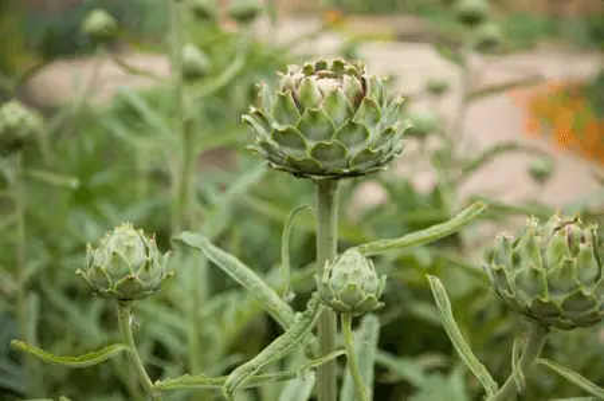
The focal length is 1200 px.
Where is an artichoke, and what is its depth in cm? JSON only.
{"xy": [328, 122], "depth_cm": 72.0}
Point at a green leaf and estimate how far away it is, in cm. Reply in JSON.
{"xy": [218, 381], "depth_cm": 73.2}
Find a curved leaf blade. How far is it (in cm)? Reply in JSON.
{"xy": [424, 234], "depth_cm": 77.6}
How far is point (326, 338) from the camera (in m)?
0.77
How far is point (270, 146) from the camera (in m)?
0.74
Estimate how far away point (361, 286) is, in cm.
71.7
